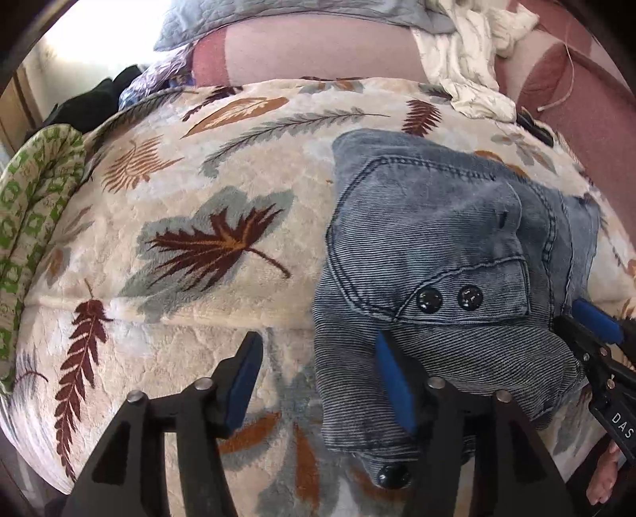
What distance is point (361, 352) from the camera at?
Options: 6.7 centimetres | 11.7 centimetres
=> 11.7 centimetres
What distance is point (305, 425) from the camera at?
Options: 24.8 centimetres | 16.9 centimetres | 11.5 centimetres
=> 11.5 centimetres
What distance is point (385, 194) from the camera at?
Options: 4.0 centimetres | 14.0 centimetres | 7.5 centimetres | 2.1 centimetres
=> 14.0 centimetres
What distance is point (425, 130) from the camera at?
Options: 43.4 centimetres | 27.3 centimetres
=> 27.3 centimetres
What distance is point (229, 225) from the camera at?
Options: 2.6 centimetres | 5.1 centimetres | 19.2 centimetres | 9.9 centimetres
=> 19.2 centimetres
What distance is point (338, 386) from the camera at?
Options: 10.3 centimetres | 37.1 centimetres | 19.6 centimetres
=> 10.3 centimetres
